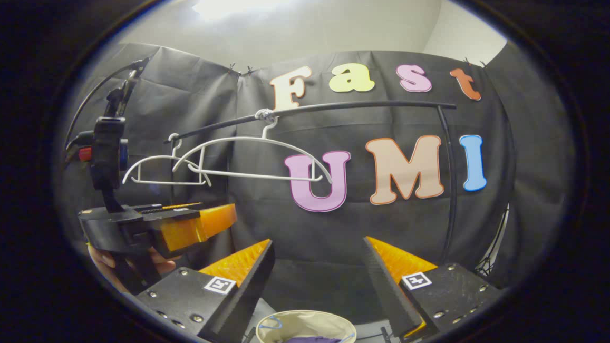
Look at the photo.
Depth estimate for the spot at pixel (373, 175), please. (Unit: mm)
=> 662 mm
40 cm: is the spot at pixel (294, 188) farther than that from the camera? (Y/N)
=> Y
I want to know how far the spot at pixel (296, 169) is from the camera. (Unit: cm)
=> 79.2 cm
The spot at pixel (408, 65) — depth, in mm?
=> 656 mm
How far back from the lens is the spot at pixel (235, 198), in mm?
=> 803 mm
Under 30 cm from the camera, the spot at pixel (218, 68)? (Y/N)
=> N
